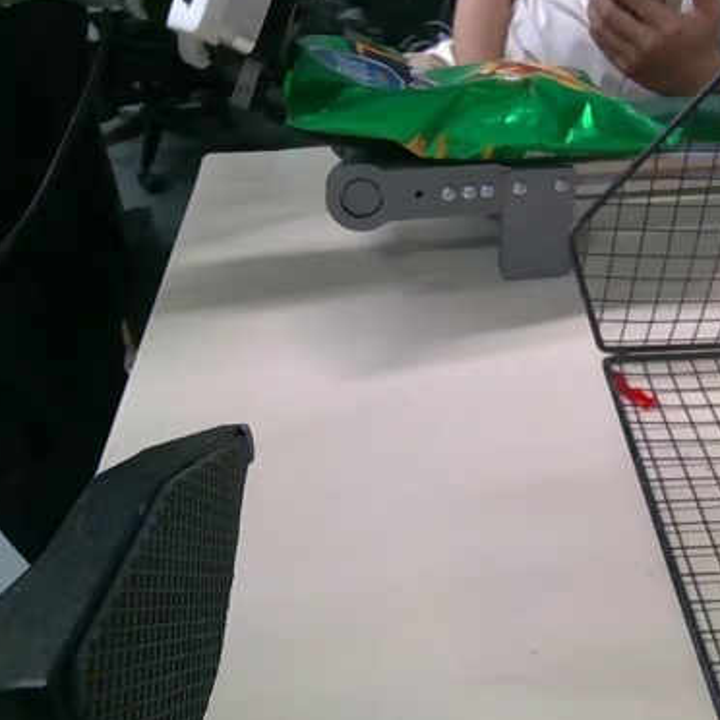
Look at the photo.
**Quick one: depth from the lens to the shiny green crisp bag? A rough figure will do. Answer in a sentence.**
The distance from the camera to the shiny green crisp bag is 39 centimeters.

